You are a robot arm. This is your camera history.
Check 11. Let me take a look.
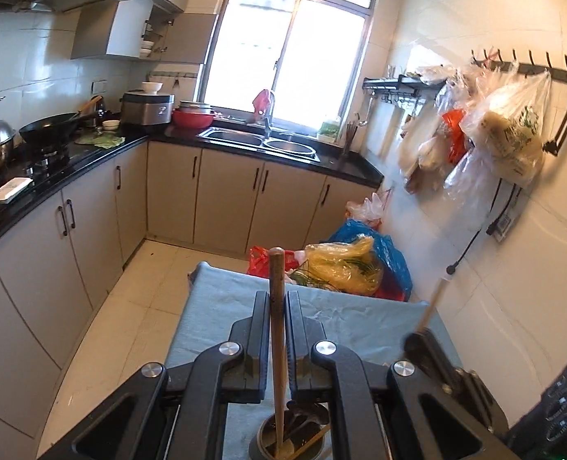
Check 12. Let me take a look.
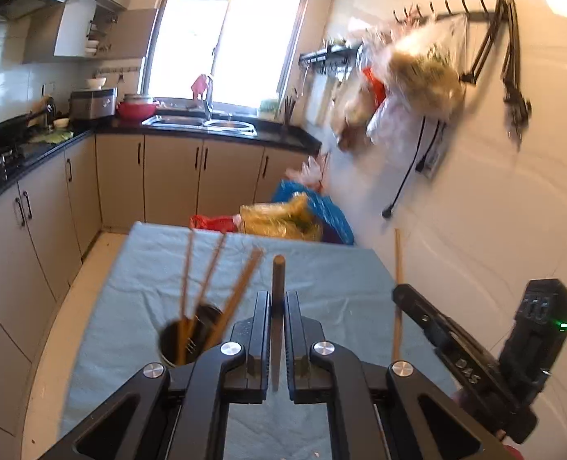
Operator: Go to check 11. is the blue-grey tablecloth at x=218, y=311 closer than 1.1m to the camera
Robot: yes
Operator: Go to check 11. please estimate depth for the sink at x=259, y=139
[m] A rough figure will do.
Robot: 1.6
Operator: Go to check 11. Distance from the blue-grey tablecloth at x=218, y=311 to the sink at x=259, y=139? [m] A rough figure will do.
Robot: 1.4
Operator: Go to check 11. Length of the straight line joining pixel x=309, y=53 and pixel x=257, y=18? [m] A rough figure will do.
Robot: 0.5
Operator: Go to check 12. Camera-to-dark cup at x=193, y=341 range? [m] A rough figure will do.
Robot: 0.3
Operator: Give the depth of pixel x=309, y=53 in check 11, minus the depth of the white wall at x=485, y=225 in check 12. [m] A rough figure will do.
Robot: 1.1
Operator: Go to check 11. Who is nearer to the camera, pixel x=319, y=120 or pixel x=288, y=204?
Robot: pixel x=288, y=204
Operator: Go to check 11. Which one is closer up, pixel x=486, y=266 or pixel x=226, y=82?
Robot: pixel x=486, y=266
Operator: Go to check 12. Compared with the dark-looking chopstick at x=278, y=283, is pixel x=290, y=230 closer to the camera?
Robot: no
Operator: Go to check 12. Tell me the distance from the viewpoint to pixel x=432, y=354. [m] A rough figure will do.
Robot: 0.4
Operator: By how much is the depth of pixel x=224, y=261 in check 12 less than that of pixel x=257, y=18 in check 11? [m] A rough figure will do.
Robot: 0.9
